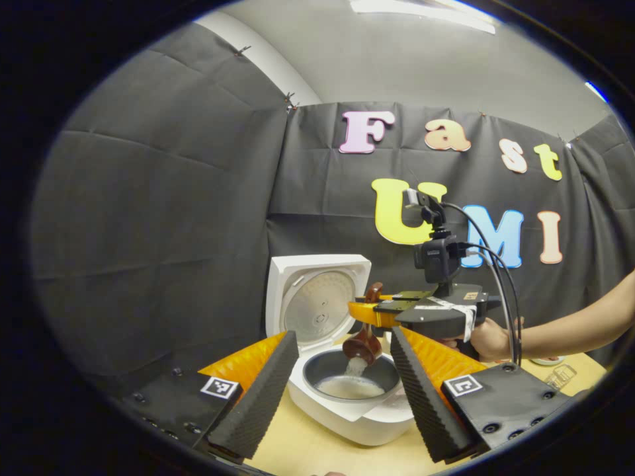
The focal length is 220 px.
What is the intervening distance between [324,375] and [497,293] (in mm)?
872

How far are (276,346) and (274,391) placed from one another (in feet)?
0.13

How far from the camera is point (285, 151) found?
3.617 feet

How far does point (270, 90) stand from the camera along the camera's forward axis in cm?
95.2

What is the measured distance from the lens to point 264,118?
952 mm

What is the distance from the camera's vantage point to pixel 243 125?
83.3cm

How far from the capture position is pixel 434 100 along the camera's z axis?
180.7cm

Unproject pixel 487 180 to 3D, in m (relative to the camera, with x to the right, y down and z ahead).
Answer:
(0.828, -0.335, 0.755)

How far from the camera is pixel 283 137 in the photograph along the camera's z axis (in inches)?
44.30

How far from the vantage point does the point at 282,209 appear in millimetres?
1059

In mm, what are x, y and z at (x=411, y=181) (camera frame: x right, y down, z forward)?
(440, -310, 899)

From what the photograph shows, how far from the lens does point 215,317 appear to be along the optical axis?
729mm

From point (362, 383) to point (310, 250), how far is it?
27.30 inches

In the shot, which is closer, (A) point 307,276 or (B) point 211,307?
(A) point 307,276

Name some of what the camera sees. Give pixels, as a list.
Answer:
- white rice cooker (373, 423)
- wooden spoon (361, 345)

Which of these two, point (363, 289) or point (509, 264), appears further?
point (509, 264)

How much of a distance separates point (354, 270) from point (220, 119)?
0.87 meters

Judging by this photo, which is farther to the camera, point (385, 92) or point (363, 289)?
point (385, 92)
